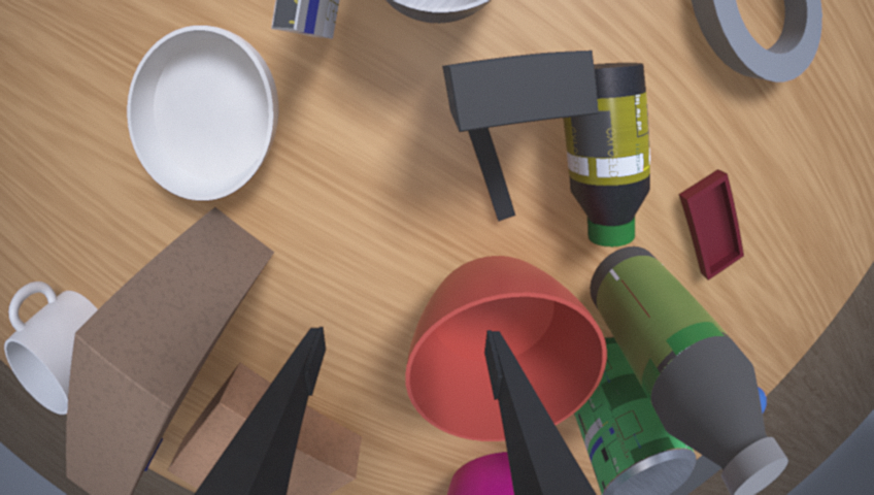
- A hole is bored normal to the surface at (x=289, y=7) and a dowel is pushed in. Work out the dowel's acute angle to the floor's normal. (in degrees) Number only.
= 0
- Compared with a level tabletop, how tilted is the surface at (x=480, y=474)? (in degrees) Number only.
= 80
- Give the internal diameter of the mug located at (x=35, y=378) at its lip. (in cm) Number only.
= 7.9
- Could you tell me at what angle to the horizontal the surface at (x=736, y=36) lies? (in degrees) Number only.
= 0
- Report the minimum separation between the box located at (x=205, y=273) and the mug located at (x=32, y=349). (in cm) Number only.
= 3.7
